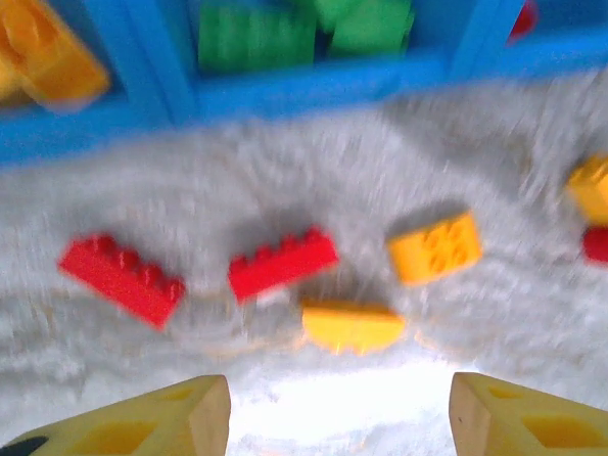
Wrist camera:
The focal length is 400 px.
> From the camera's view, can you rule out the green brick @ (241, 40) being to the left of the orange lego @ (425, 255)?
no
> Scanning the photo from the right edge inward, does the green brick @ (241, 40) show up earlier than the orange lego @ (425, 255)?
no
